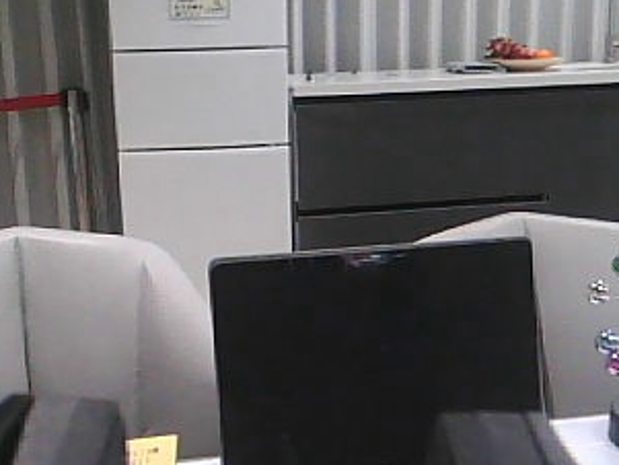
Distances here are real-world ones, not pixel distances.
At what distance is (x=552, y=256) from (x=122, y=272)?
531 mm

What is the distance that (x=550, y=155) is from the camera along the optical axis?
374.7 cm

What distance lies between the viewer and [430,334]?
908mm

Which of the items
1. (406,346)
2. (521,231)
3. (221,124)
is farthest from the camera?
(221,124)

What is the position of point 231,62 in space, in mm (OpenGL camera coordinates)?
(-260, 563, -3347)

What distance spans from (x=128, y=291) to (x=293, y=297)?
1.278 feet

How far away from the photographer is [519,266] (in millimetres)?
924

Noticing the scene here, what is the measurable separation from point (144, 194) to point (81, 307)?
7.242 ft

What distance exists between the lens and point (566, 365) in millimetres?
1228

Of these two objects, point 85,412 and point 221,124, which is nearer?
point 85,412

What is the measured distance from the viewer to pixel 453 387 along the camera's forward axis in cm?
91.5

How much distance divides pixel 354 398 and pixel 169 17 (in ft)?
8.479

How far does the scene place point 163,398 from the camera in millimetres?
1186

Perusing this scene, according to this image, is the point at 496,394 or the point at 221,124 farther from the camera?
the point at 221,124

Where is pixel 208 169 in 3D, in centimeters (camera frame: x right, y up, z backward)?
(-34.0, 21.2, -338.9)

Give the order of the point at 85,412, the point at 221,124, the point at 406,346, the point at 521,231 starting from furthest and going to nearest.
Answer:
the point at 221,124, the point at 521,231, the point at 406,346, the point at 85,412

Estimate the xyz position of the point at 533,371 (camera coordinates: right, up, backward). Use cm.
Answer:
(20.6, -12.8, -93.2)

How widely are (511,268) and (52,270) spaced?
0.569 metres

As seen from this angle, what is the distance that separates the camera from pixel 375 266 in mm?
895

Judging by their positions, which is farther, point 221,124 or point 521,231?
point 221,124

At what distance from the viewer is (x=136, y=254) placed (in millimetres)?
1236

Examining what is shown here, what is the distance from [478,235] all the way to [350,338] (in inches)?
15.92

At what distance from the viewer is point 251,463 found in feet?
2.881
